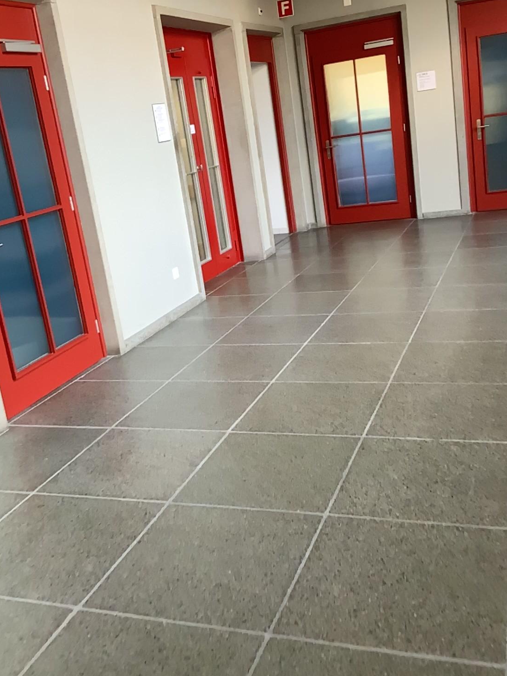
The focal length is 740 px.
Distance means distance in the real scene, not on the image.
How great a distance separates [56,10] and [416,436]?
3.46 meters

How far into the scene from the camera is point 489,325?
4750 mm

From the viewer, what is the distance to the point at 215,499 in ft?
10.2

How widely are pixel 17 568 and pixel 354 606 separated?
50.4 inches

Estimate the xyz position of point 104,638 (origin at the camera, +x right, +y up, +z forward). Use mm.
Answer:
(-465, -937, 2372)

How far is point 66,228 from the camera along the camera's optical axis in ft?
16.2

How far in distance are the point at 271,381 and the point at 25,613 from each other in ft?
6.91

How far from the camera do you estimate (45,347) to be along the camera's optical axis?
479cm

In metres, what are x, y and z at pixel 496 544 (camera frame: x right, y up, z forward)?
(0.83, -0.70, 2.56)

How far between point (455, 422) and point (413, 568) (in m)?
1.14

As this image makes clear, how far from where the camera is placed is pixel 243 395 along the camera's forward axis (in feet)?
13.8

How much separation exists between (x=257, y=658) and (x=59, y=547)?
1051 mm

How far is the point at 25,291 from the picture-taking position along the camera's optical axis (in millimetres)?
4571

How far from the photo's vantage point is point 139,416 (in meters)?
4.10

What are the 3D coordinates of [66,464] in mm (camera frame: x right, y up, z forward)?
(-904, -610, 3621)

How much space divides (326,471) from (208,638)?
1071mm

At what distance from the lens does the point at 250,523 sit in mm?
2897

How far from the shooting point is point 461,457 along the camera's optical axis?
3166mm
